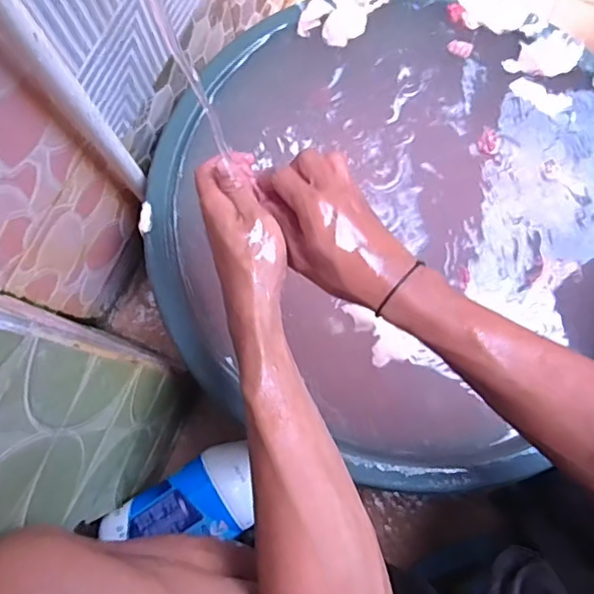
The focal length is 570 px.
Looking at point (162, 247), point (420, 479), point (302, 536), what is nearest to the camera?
point (302, 536)

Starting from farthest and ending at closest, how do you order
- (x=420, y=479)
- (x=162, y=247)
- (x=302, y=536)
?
(x=162, y=247) → (x=420, y=479) → (x=302, y=536)

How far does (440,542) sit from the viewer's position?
2.318ft

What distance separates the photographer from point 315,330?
1.955ft

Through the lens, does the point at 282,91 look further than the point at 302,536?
Yes

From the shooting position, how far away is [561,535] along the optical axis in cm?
47.7

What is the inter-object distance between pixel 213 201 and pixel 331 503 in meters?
0.231

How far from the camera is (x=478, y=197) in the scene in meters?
0.608

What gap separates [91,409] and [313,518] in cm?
19.0

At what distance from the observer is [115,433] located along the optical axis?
0.517 metres

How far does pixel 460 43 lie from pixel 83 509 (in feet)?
2.001

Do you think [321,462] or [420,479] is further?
[420,479]

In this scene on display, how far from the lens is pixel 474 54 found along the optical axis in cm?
62.2

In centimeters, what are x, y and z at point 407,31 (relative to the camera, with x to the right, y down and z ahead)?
(12.5, -30.2, 63.0)

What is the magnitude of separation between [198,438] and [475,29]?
0.599 meters

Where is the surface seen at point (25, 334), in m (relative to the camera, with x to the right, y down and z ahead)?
(-0.146, 0.019, 0.309)

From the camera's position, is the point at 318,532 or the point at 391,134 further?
the point at 391,134

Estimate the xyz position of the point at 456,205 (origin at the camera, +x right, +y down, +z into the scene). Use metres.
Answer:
(0.171, -0.099, 0.609)

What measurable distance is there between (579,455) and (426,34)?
0.474m

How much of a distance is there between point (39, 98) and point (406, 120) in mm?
368

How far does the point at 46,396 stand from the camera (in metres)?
0.362

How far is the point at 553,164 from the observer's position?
0.602 metres

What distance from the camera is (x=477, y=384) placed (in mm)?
404
